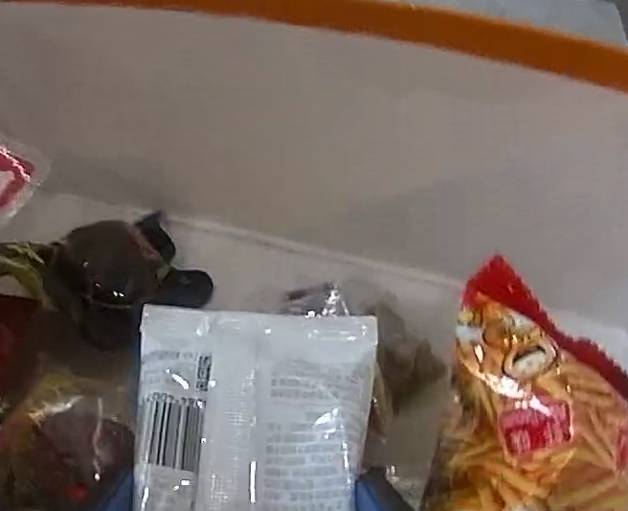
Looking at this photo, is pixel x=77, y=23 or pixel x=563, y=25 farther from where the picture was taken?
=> pixel x=563, y=25
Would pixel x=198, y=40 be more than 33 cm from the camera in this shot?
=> no
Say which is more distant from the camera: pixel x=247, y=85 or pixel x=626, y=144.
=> pixel x=247, y=85
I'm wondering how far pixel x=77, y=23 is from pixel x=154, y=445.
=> 15.6 cm
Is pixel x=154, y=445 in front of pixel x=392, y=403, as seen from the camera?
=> yes
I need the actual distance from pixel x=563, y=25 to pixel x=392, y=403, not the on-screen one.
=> 108.6 cm
